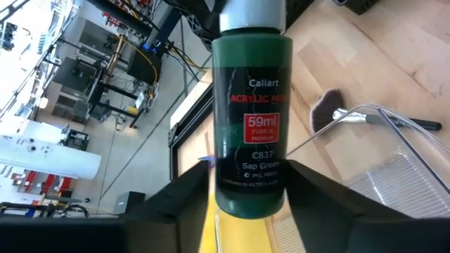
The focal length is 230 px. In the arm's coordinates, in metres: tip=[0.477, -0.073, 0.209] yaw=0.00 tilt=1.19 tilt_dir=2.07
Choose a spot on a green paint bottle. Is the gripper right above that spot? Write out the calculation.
Green paint bottle: at (251, 105)
Going straight down, the gripper lands at: (248, 168)
Error right in the image ≈ 0.027 m
Error up in the image ≈ 0.009 m
Image right, in the arm's axes = (cos(yaw), sin(yaw)) = (cos(0.00), sin(0.00)) = (1.000, 0.000)
Image up, in the arm's axes = (-sin(yaw), cos(yaw)) = (0.000, 1.000)
Move = error right * image right + error up * image up = 0.027 * (1.000, 0.000) + 0.009 * (0.000, 1.000) = (0.027, 0.009) m
Goal = tip + move = (0.477, -0.073) + (0.027, 0.009) = (0.504, -0.064) m
Distance to move = sqrt(0.027^2 + 0.009^2) = 0.028 m
Lined up (within 0.02 m)? 0.028 >= 0.02, so no
